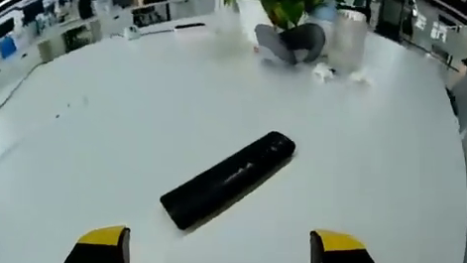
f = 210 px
Prompt: How far away does the remote near (x=229, y=179) sit from the point where this was shot? (in inches)
Response: 8

Prompt: Measure how far the white table near (x=93, y=128) and the remote near (x=229, y=179) are from each other. (in inches)
Response: 9

Prompt: I'm wondering whether the remote near (x=229, y=179) is less wide than 0.68 inches. Yes or no?
Response: no

